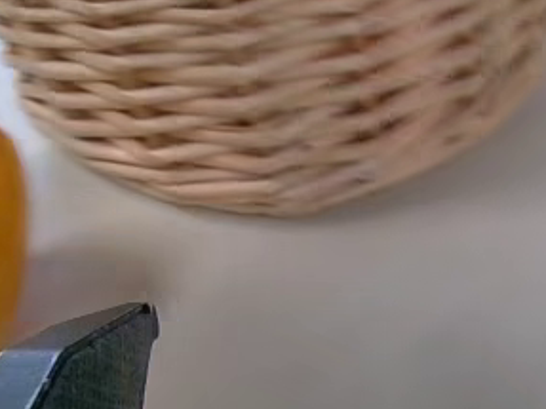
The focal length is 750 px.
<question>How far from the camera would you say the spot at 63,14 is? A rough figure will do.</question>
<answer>Somewhere near 8 inches.</answer>
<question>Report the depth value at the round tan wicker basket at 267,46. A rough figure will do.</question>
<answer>It's about 8 inches away.</answer>
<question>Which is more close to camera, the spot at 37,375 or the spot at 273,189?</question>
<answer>The spot at 37,375, by the look of it.</answer>
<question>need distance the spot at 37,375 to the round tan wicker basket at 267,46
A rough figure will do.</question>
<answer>~5 inches</answer>
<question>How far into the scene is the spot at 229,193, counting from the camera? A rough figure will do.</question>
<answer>The depth is 9 inches.</answer>
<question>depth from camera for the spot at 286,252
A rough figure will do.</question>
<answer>Looks like 9 inches.</answer>
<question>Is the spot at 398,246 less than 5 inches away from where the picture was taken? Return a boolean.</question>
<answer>false</answer>
